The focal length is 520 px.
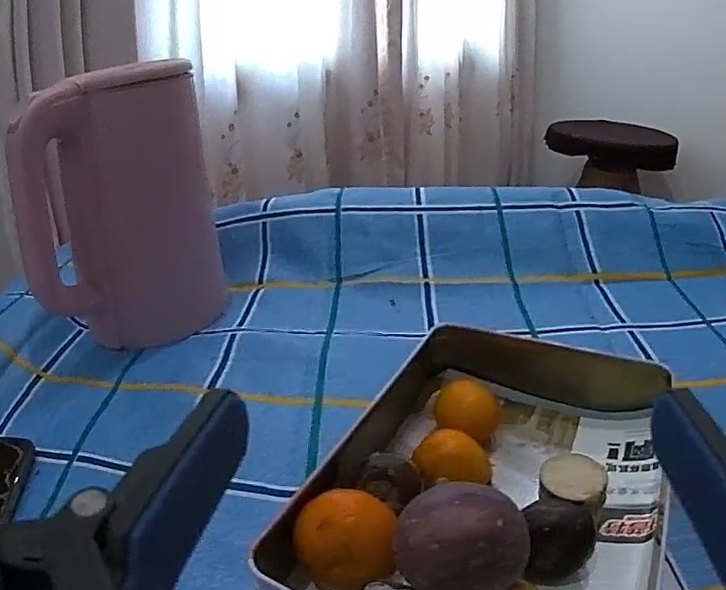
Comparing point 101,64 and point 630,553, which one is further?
point 101,64

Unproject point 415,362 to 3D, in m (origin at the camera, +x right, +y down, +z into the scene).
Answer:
(0.029, 0.039, 0.291)

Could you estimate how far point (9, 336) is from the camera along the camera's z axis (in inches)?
14.06

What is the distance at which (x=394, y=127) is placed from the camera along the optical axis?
1.575 metres

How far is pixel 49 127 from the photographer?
0.284m

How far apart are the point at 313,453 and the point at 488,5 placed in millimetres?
2149

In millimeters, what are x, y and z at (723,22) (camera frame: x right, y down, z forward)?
(1663, -1283, 1721)

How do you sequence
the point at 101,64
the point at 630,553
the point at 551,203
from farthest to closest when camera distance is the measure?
the point at 101,64 > the point at 551,203 > the point at 630,553

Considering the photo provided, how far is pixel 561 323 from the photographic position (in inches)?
15.01

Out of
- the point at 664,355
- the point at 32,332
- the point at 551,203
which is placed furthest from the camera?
the point at 551,203

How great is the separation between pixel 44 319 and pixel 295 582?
1.067 ft

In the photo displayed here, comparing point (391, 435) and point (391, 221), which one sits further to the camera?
point (391, 221)

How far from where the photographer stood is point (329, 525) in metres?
0.189

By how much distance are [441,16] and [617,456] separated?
178.6cm

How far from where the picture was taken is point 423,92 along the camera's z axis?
1695 mm

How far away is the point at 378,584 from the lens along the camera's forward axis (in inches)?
6.93

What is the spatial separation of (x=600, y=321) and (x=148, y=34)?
95.9 centimetres

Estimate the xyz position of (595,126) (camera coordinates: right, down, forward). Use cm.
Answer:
(103.8, -76.0, 205.5)

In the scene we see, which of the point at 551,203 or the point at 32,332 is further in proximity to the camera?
the point at 551,203

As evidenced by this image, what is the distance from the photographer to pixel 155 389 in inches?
13.22

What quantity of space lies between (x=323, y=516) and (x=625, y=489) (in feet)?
0.510

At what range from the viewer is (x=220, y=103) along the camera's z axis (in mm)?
1082

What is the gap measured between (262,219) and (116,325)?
0.187m
